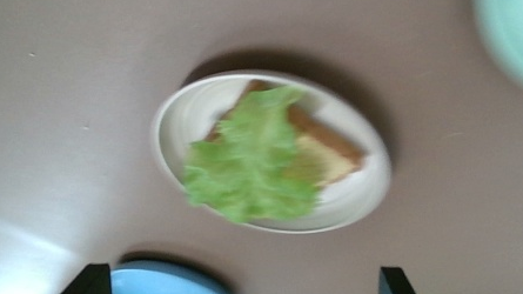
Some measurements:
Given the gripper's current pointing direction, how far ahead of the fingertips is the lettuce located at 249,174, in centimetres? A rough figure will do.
20
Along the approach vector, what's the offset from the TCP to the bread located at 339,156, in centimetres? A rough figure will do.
20
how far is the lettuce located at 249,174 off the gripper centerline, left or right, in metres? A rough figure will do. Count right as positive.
-0.01
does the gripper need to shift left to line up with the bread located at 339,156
nope
